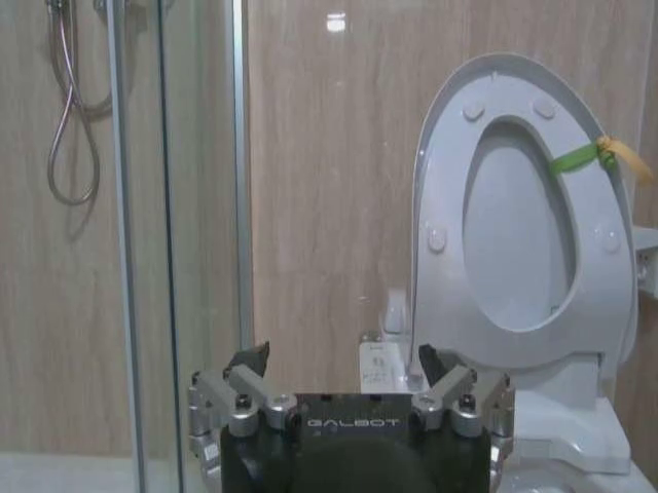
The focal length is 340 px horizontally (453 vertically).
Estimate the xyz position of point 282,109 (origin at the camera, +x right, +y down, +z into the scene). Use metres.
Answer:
(-0.138, -0.284, 0.911)

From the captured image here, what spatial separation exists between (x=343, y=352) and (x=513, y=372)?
17.47 inches

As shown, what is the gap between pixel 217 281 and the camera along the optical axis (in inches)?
32.26

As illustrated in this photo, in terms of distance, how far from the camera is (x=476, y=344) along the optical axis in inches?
21.64

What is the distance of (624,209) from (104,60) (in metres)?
1.262

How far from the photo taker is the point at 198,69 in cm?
69.5

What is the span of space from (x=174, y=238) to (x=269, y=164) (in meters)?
0.396

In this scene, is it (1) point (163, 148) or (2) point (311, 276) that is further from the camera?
(2) point (311, 276)

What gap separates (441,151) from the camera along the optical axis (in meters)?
0.641

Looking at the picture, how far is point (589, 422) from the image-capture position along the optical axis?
1.700 ft

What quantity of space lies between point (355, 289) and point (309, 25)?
0.555 meters

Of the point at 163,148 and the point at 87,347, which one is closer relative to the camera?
the point at 163,148

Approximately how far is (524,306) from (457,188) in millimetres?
210

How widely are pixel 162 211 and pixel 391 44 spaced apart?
0.674m

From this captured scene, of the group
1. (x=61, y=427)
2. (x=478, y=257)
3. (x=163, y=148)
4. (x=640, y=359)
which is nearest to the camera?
(x=163, y=148)

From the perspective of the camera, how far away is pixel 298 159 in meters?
0.911

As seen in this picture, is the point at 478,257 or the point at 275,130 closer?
the point at 478,257

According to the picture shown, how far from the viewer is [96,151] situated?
0.945 metres

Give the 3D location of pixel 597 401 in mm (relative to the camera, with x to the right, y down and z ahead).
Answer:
(443, 194, 538)

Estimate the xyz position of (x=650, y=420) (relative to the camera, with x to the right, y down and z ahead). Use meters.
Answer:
(0.818, 0.338, 0.832)

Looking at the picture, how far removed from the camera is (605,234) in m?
0.561

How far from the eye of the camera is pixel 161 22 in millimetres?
522

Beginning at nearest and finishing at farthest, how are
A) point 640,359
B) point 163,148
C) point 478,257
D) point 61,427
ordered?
point 163,148 < point 478,257 < point 640,359 < point 61,427
